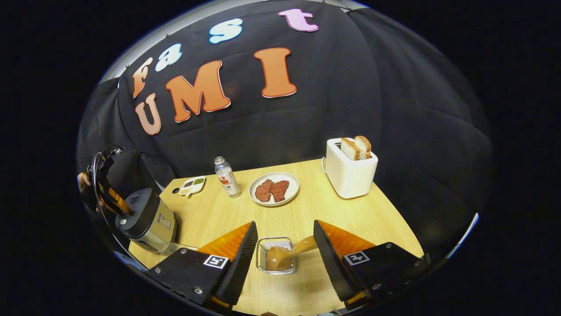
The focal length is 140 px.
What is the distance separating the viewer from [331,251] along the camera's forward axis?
0.077 m

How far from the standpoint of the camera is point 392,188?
61.9cm

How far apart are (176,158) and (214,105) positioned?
49.0 cm

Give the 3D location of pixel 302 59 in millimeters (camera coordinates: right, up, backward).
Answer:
(95, 523, -487)

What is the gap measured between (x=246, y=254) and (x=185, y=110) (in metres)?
0.796

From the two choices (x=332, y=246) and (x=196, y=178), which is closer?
(x=332, y=246)

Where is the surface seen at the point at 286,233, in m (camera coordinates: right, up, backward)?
(0.012, -0.236, -0.351)

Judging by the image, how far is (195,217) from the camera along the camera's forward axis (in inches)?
17.53

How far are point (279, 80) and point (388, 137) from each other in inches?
25.77

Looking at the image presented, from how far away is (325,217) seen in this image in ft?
1.245

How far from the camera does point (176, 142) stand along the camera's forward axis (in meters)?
0.683

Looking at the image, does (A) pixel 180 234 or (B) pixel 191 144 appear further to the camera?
(B) pixel 191 144

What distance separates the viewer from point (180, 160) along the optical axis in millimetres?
756

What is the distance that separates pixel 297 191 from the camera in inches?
19.41

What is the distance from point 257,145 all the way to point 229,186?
30.1cm

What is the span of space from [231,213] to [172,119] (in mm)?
682

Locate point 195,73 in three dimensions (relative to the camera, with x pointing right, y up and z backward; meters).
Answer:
(-0.434, 0.495, -0.475)

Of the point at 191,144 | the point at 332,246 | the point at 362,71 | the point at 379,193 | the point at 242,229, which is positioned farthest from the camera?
the point at 191,144

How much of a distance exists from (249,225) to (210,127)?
684 mm

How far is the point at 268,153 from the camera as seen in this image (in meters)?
0.748

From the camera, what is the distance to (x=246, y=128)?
0.671m

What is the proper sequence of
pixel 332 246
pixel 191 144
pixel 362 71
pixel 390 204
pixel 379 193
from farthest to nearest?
pixel 191 144 > pixel 362 71 > pixel 379 193 > pixel 390 204 > pixel 332 246

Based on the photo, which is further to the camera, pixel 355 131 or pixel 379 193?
pixel 355 131
